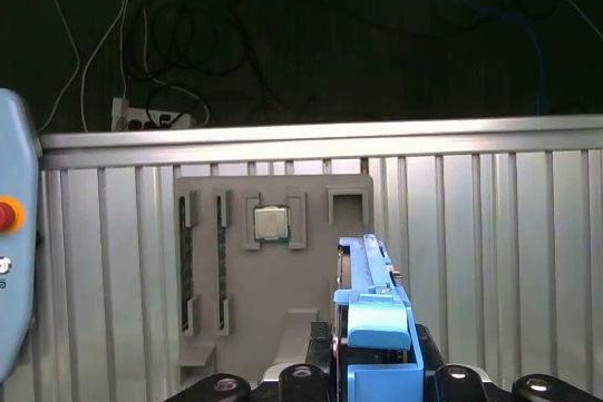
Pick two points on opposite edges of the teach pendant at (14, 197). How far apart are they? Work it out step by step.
Physical size ≈ 27.2 cm
Endpoints: (14, 92), (14, 364)
Size in the image = 364 − 92 = 272 px
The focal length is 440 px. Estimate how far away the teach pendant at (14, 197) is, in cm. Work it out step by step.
Distance = focal length × physical size / size in the image = 440 × 27.2 / 272 = 44.0 cm
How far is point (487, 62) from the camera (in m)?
1.320
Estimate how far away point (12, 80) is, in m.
1.300
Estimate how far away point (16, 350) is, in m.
0.435
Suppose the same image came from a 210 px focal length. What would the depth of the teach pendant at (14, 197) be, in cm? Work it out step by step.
Distance = focal length × physical size / size in the image = 210 × 27.2 / 272 = 21.0 cm
